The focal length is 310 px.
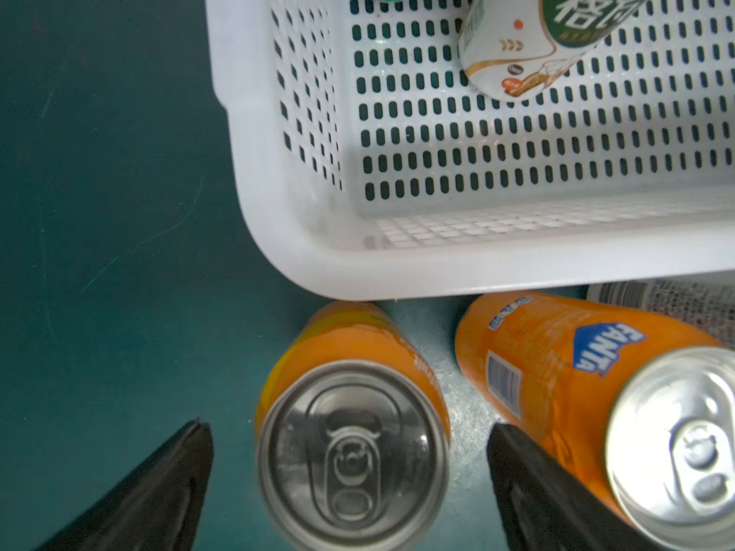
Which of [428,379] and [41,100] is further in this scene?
[41,100]

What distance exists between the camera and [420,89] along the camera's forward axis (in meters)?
0.195

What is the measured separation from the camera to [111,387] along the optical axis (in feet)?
0.628

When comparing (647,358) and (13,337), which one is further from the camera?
(13,337)

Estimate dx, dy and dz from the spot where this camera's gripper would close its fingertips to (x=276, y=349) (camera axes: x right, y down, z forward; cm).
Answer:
(-5.3, -0.4, 10.1)

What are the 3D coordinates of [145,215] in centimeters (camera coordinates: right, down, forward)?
(-14.3, -3.6, 19.0)

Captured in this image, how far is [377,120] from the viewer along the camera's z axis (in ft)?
0.632

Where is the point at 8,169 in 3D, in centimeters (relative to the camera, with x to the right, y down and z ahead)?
(-23.2, -6.4, 18.4)

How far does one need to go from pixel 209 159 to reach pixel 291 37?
105mm

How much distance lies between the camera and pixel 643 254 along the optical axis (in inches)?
3.90

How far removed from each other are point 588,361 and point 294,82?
0.136m

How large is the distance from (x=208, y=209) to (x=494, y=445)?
0.191 m

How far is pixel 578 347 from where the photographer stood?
0.346 feet

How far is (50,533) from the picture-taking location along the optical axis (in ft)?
0.628

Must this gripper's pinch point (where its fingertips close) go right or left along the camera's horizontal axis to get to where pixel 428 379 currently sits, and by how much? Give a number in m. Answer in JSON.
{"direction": "right", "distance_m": 0.024}

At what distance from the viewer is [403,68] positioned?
193 millimetres

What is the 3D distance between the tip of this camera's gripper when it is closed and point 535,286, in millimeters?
72

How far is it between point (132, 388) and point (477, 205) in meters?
0.245

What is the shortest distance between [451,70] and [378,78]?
0.046 meters

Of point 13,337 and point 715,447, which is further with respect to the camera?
point 13,337

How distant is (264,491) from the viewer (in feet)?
0.283

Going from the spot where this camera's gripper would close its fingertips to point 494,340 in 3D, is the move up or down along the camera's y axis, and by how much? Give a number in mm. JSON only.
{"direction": "up", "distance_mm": 20}

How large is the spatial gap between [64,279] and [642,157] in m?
0.375

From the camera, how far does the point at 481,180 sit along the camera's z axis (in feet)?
0.646

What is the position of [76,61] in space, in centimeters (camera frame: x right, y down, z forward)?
(-18.8, -12.9, 18.4)
